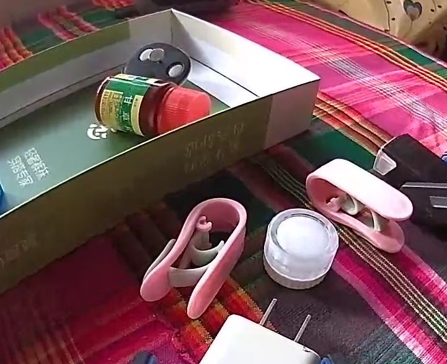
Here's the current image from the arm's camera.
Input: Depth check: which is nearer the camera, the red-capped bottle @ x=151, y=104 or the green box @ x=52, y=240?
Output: The green box
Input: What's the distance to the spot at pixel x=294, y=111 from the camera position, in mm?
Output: Approx. 201 millimeters
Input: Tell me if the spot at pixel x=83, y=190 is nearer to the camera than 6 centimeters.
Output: Nope
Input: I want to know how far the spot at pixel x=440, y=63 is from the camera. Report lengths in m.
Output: Approx. 0.338 meters
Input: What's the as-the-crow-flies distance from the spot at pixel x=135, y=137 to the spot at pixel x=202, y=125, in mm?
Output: Approx. 61 millimeters
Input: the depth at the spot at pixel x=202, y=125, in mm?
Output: Approx. 162 millimeters
